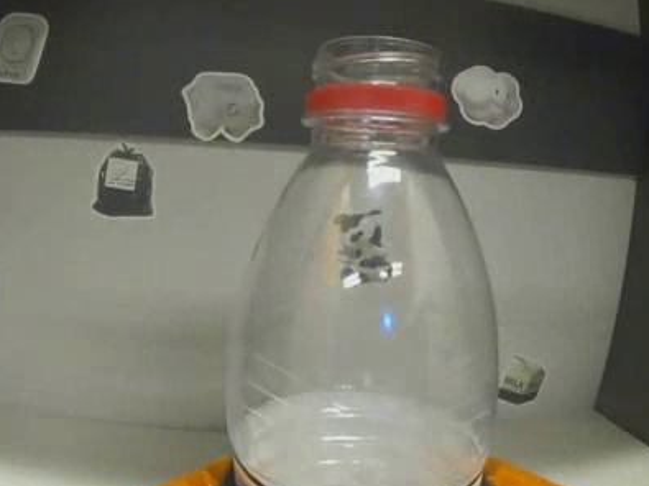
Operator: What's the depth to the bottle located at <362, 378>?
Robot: Roughly 9.4 cm.
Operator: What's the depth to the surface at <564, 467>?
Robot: Roughly 29.1 cm.
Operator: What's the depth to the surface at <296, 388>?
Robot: Roughly 9.6 cm.
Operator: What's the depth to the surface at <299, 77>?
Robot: Roughly 27.9 cm.
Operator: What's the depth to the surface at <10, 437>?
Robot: Roughly 27.1 cm.
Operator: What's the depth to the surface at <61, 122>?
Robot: Roughly 26.7 cm.
